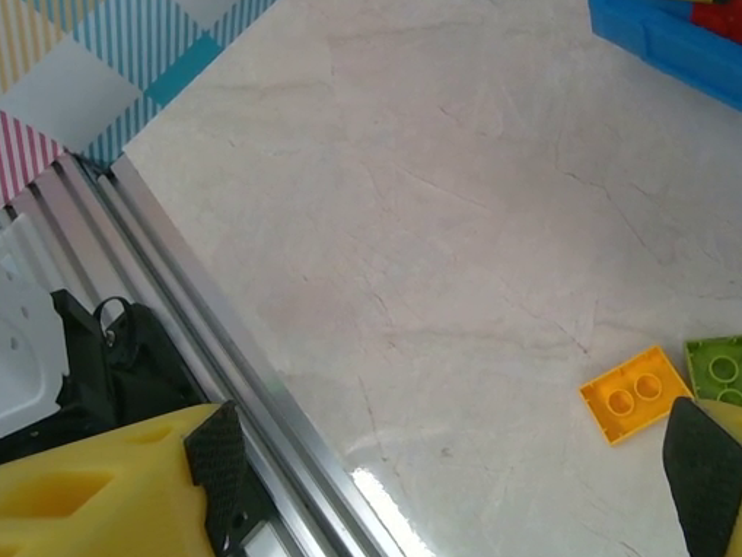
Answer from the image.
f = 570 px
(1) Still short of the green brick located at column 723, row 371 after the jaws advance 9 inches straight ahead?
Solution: no
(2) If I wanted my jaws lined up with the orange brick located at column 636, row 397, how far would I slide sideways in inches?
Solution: 3.8 inches to the right
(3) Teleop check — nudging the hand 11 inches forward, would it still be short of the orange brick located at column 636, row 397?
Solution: no
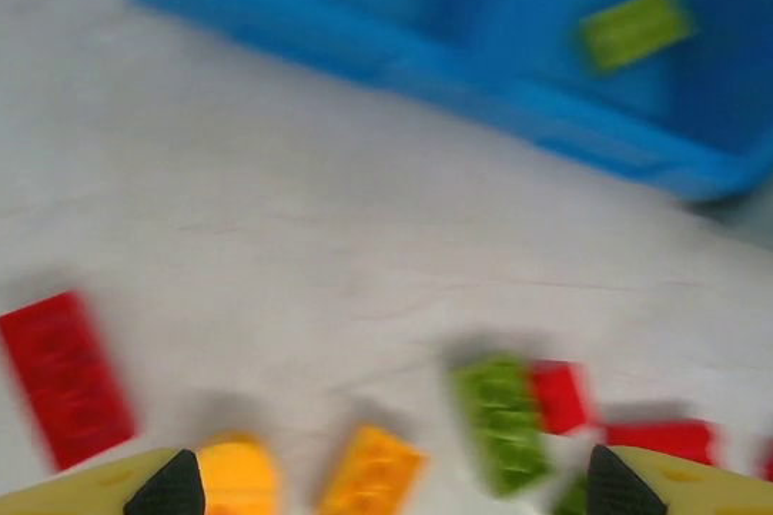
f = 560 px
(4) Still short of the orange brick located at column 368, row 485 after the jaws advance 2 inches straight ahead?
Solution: yes
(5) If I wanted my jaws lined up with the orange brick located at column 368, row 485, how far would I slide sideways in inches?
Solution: 0.4 inches to the left
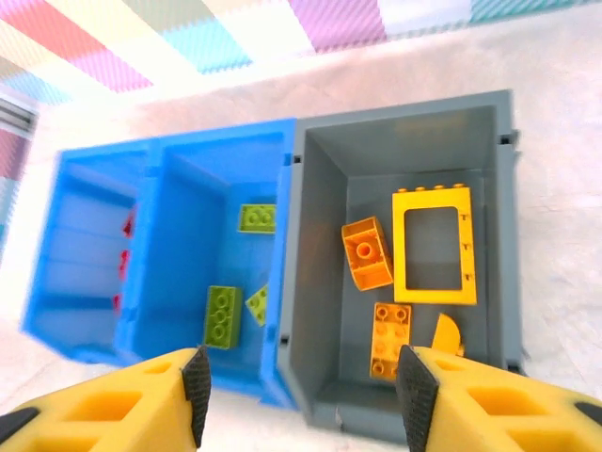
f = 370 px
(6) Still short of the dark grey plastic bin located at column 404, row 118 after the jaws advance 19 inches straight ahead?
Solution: no
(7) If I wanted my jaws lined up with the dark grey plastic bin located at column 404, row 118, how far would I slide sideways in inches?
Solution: 2.9 inches to the right
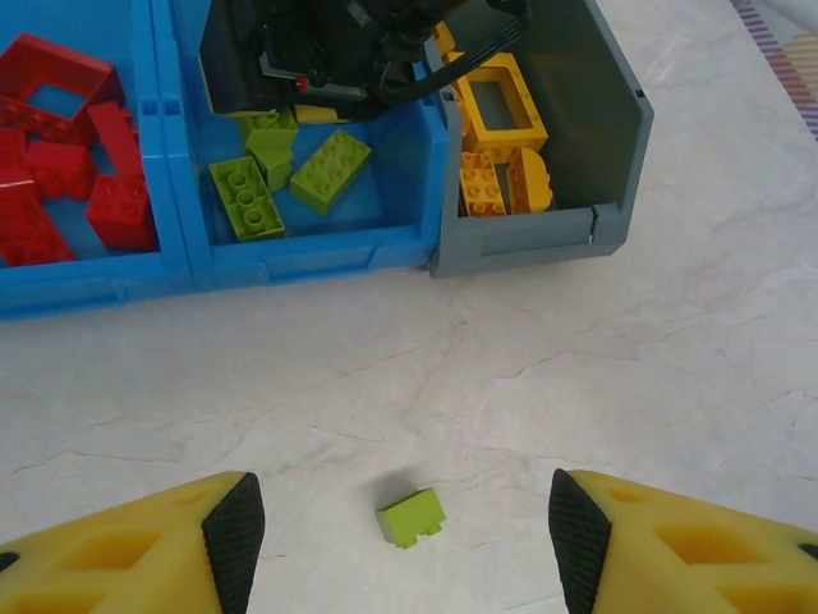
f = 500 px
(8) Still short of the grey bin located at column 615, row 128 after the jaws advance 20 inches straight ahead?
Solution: no
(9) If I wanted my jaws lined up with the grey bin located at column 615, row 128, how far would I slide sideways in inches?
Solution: 6.0 inches to the right
